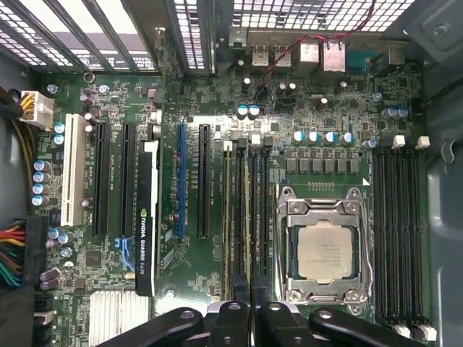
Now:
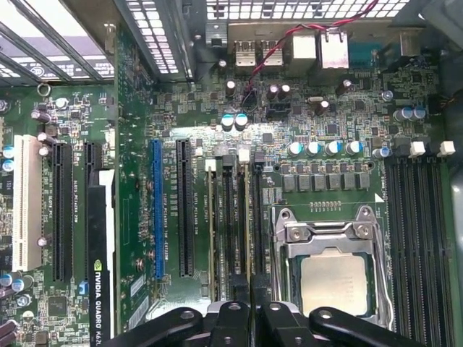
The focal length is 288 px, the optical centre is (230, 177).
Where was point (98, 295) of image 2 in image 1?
[143, 235]
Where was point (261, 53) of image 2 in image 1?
[273, 55]
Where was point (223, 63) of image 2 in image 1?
[241, 63]
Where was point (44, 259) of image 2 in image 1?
[84, 219]
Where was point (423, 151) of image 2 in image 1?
[403, 143]
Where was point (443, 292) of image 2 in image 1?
[415, 262]
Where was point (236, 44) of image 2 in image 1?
[252, 47]
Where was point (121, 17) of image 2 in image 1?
[170, 23]
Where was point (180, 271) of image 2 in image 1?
[198, 233]
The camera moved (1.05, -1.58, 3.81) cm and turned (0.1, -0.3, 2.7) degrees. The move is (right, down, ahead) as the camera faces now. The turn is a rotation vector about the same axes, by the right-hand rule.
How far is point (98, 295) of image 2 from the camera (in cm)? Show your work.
Match in image 1: (143, 235)
Lens distortion: small
Corrected for the turn = (143, 235) rotated by (-0.1, 0.3, -2.7) degrees = (147, 239)
Disparity in y = 239 - 295 = -56 px
Pixels from centre = 239 - 177 = 62 px
Depth = (focal length * move down - pixels from centre * move ahead) / disparity = (288 * (-1.58) - 62 * 3.81) / (-56) = (-455.04 - 236.22) / (-56) = -691.26 / (-56) = 12.3 cm
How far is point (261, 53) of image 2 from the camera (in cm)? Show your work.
Match in image 1: (273, 55)
Lens distortion: small
Corrected for the turn = (273, 55) rotated by (-0.1, 0.3, -2.7) degrees = (269, 54)
Disparity in x = 269 - 261 = 8 px, too small to triangulate
Depth: about 18.9 cm
